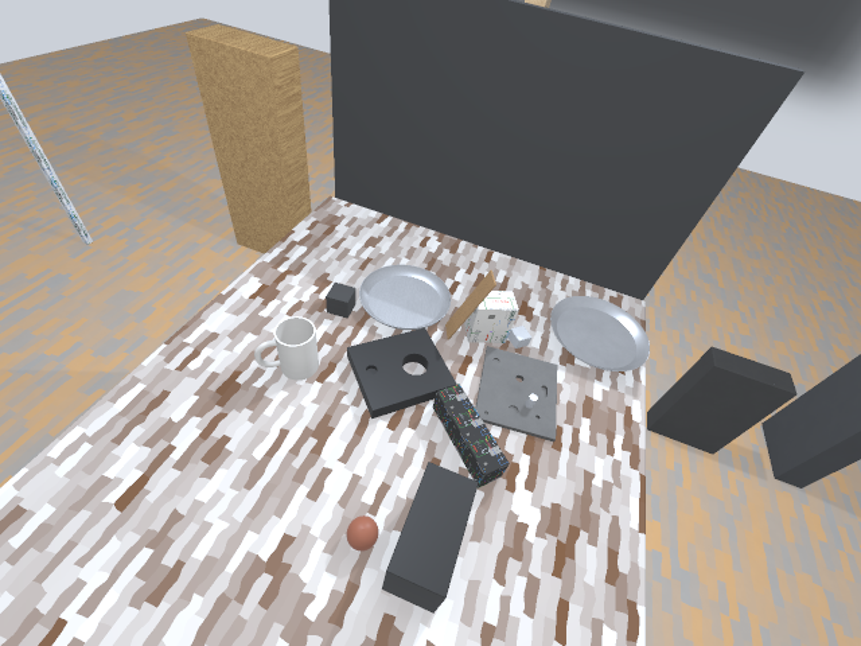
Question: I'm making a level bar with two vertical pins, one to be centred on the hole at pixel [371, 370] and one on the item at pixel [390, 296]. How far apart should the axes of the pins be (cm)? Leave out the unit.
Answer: 21.3

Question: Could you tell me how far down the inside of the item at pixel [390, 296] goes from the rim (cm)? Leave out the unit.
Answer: 1.7

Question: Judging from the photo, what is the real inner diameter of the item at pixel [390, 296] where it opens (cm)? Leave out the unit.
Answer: 19.2

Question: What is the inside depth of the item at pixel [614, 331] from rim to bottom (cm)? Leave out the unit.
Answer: 1.7

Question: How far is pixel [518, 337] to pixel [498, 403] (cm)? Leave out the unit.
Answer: 15.7

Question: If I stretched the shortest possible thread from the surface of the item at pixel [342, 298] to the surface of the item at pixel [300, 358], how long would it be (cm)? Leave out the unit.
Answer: 10.5

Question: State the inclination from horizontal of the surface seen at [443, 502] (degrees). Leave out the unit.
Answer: 0

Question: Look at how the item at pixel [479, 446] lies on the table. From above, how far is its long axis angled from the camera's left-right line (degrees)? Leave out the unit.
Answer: 63

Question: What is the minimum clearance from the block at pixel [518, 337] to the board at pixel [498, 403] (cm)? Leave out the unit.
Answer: 1.9

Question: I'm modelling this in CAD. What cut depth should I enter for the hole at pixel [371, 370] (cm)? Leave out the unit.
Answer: 1.0

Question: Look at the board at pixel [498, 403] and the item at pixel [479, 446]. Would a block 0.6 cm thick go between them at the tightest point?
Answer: Yes

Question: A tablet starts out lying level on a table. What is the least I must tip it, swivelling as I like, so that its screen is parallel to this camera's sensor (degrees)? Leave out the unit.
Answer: 43

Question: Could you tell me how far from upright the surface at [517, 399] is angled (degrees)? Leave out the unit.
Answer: 89

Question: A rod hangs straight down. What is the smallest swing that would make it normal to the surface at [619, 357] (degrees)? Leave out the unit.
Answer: 0

